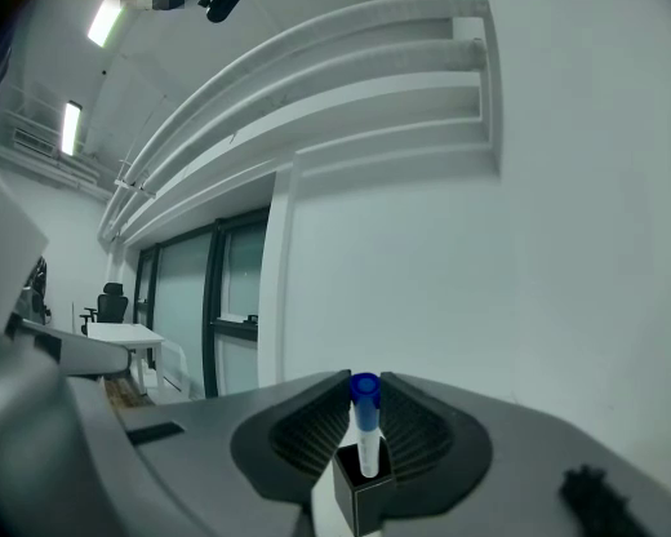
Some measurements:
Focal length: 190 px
[request] Camera distance of the point at (225,374) in m?
[reply] Somewhere near 1.40 m.
[request] Report the depth value at the point at (270,124). Report lengths in m.
[reply] Around 0.97 m.
[request] Report the point-to-point distance between the point at (225,374) and the point at (448,327). Report lengths in m.
[reply] Estimated: 1.68 m.
[request] Camera distance of the point at (448,327) in m?
[reply] Its depth is about 0.56 m.
[request] Which object has the greater depth, the point at (449,165) or the point at (223,233)?
[reply] The point at (223,233) is further.
